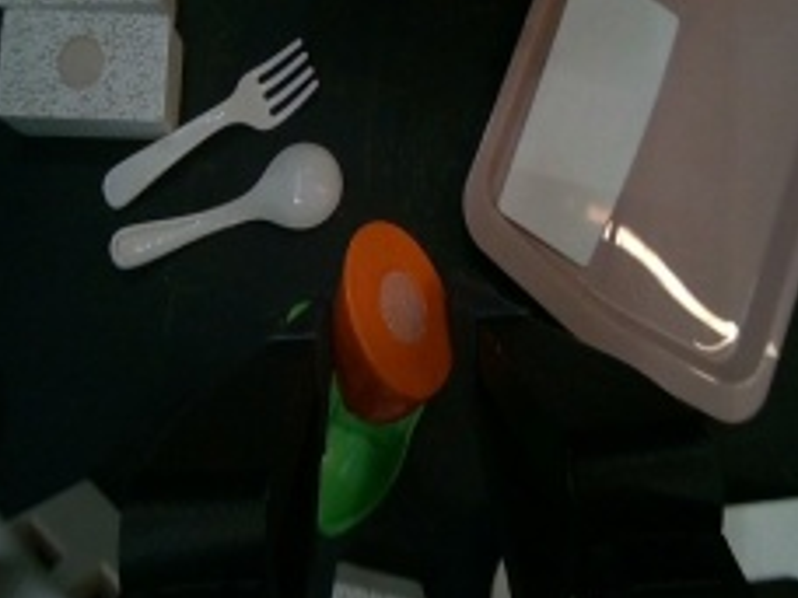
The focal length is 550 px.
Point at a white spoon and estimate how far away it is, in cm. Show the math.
Location: (302, 187)
Opposite edges: (142, 264), (337, 169)
Size in the image = √((337 − 142)² + (264 − 169)²) = 217 px
Real size ≈ 8.2 cm
Depth = focal length × real size / size in the image = 550 × 8.2 / 217 = 20.8 cm
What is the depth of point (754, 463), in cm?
22.1
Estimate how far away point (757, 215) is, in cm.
22.7
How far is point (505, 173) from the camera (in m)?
0.220
